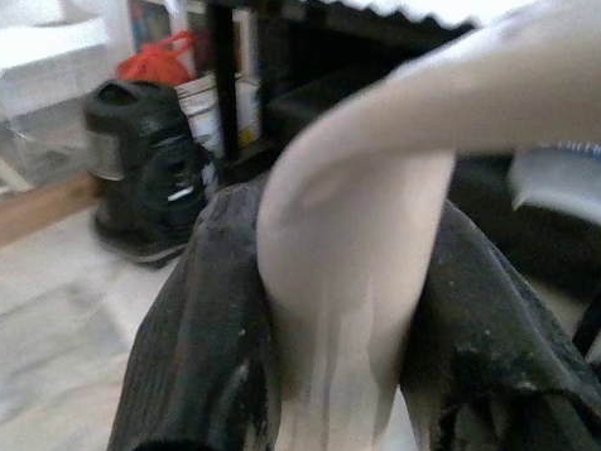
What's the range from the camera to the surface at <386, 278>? 6.1 centimeters.
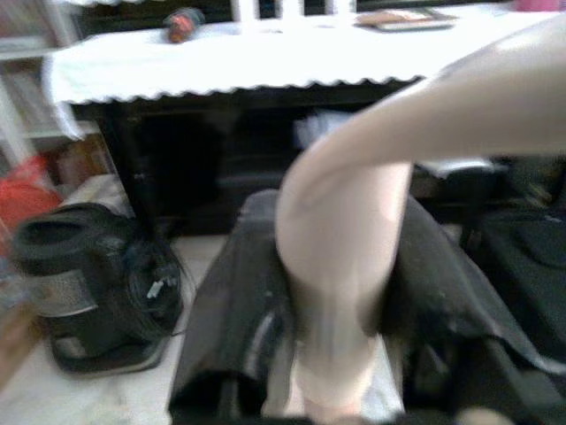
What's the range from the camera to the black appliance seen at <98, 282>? 79.1 centimeters.
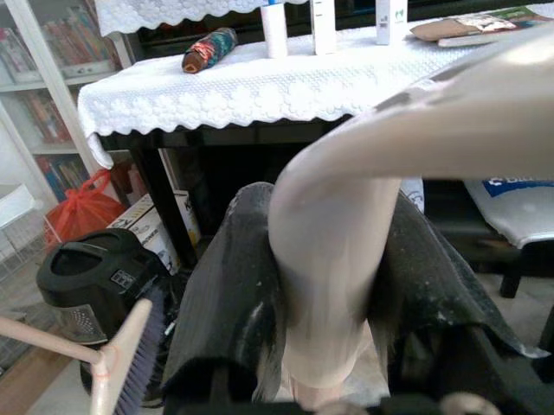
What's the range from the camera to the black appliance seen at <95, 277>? 76.4 centimeters.
